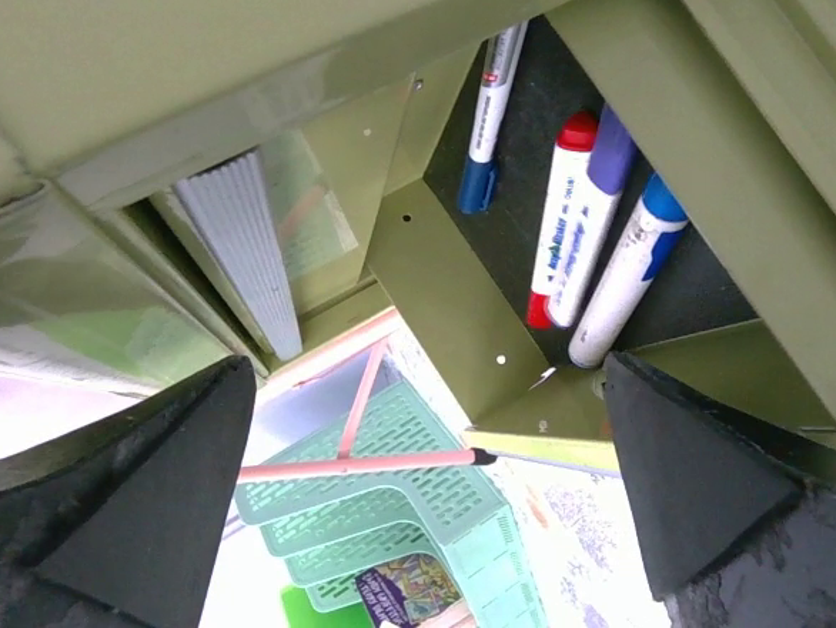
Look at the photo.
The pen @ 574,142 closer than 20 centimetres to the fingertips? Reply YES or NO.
YES

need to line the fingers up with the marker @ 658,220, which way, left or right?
For the marker @ 658,220, it's right.

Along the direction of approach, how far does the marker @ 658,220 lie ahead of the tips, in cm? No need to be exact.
Something like 4 centimetres.

